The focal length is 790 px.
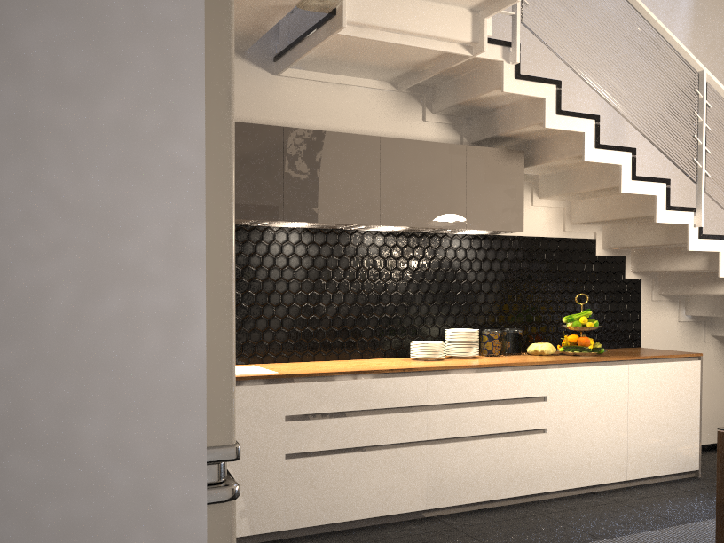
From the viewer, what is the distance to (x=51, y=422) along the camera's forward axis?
1.48ft

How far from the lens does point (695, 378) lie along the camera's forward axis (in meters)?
5.43

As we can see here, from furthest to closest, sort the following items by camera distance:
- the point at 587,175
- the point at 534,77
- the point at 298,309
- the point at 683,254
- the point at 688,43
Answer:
the point at 688,43 > the point at 683,254 > the point at 587,175 > the point at 298,309 > the point at 534,77

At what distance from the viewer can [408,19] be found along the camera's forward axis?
4.10 meters

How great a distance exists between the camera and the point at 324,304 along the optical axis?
4881 millimetres

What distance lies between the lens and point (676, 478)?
5.39 metres

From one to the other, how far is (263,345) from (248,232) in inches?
26.6

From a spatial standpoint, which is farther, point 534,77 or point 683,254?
point 683,254

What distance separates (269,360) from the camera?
4722 mm

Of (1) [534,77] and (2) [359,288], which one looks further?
(2) [359,288]

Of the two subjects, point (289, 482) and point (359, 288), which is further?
point (359, 288)

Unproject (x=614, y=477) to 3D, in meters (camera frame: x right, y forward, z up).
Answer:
(1.68, 5.10, -1.37)

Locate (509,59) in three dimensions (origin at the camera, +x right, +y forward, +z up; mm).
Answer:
(828, 4435, 1181)

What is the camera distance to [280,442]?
4119 millimetres

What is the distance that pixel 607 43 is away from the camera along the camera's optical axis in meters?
4.67

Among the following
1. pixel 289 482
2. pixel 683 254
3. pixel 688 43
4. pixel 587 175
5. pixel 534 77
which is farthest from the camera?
pixel 688 43

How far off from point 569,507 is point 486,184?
207 cm

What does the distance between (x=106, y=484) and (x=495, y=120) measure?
15.9 ft

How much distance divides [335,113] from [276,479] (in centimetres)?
227

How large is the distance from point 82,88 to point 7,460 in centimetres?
21

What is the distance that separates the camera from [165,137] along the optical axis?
481 mm

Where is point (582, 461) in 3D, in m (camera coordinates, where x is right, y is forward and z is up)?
(1.43, 4.98, -1.23)

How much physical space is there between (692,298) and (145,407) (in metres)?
6.30
